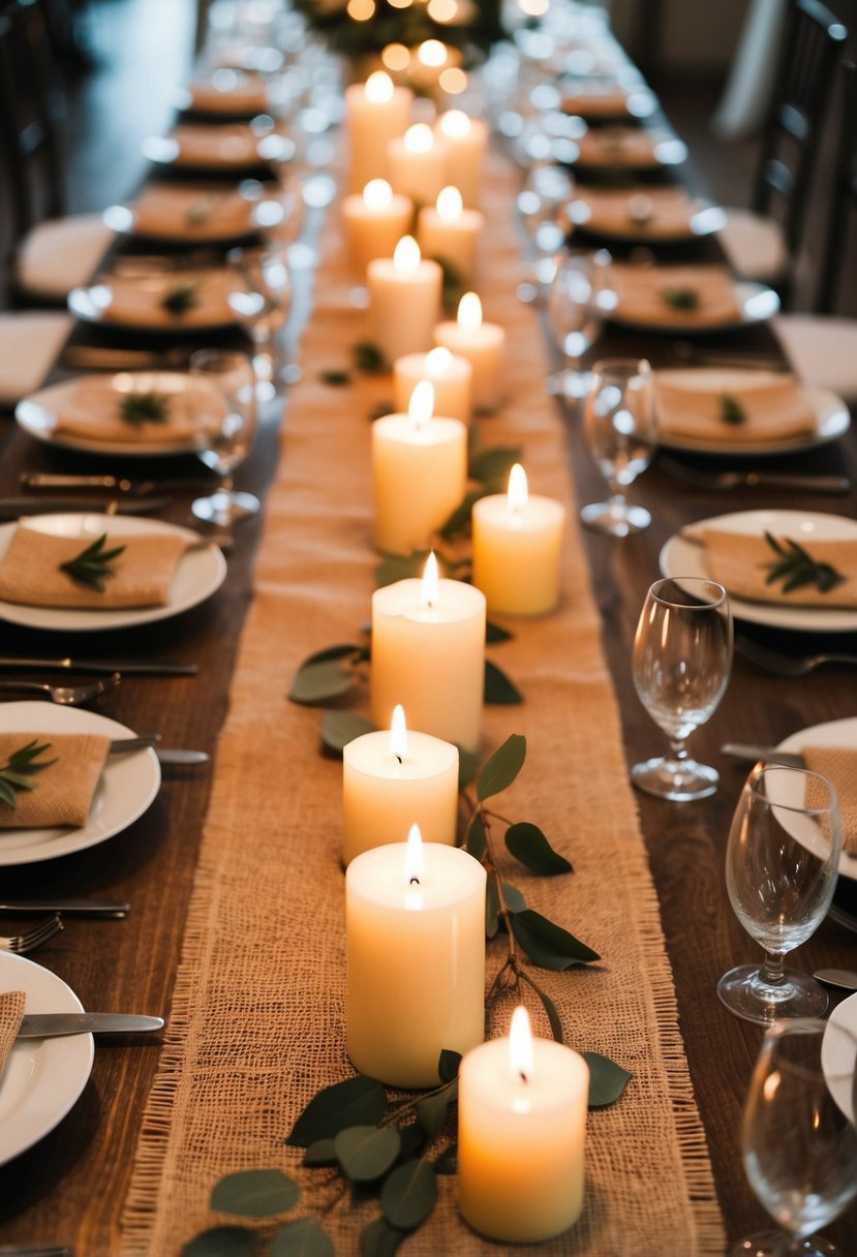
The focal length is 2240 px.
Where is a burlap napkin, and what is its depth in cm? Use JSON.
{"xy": [112, 428], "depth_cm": 235.7}
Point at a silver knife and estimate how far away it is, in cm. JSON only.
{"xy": [86, 1024], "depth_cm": 141.1}
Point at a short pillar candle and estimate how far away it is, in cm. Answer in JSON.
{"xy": [523, 1136], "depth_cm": 126.4}
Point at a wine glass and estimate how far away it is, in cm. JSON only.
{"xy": [781, 888], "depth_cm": 144.3}
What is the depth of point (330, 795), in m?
1.730
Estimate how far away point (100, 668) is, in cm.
188.9
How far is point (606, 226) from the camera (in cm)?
326.0
